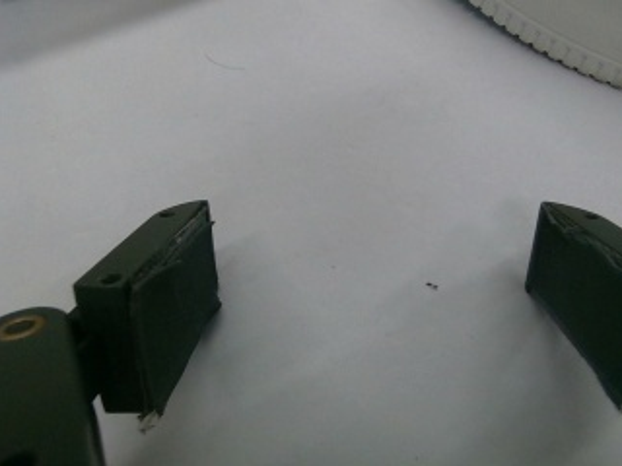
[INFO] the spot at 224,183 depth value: 11.8 cm
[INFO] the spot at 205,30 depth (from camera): 14.6 cm
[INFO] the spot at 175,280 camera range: 7.3 cm
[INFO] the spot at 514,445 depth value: 8.5 cm
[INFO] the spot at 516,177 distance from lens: 11.4 cm
